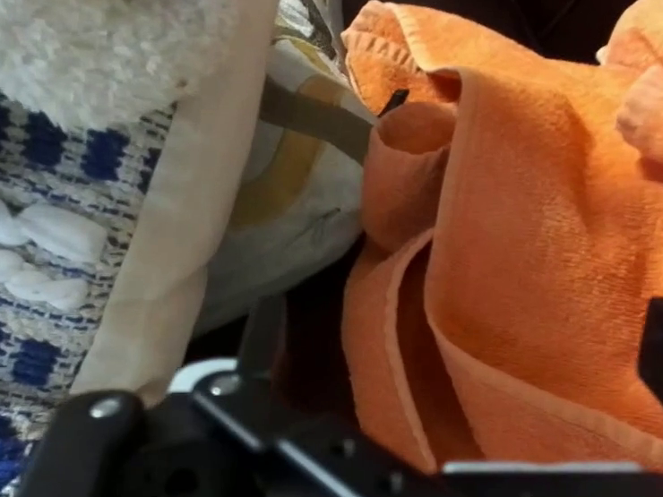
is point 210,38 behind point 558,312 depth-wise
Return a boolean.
False
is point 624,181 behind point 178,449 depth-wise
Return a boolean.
True
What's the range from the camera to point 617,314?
25.0 centimeters.
